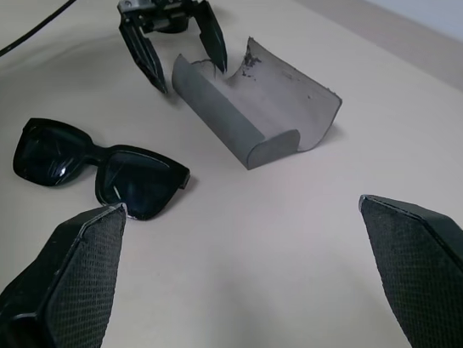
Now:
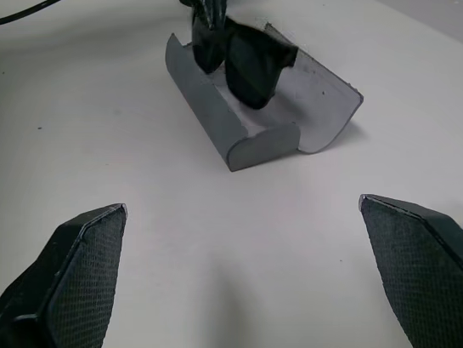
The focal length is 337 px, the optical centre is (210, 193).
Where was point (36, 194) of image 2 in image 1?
[30, 234]
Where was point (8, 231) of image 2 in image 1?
[7, 273]
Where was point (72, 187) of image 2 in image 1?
hidden
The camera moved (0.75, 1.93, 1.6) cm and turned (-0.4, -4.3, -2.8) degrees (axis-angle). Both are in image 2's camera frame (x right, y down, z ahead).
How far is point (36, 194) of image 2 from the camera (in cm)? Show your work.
Match in image 1: (30, 234)
Lens distortion: small
Without the rotation = (30, 234) rotated by (0.4, 4.3, 2.8) degrees = (60, 222)
Parallax in y = 222 − 194 = 28 px
Pixels from centre = 222 − 193 = 29 px
Depth = (focal length × move down − pixels from centre × move ahead) / parallax = (337 × 1.93 − 29 × 1.6) / 28 = (650.41 − 46.4) / 28 = 604.01 / 28 = 21.6 cm
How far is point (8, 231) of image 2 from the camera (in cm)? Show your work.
Match in image 1: (7, 273)
Lens distortion: small
Without the rotation = (7, 273) rotated by (0.4, 4.3, 2.8) degrees = (37, 258)
Parallax in x = 37 − 8 = 29 px
Pixels from centre = 37 − 210 = -173 px
Depth = (focal length × move right − pixels from centre × move ahead) / parallax = (337 × 0.75 − (-173) × 1.6) / 29 = (252.75 − (-276.8)) / 29 = 529.55 / 29 = 18.3 cm
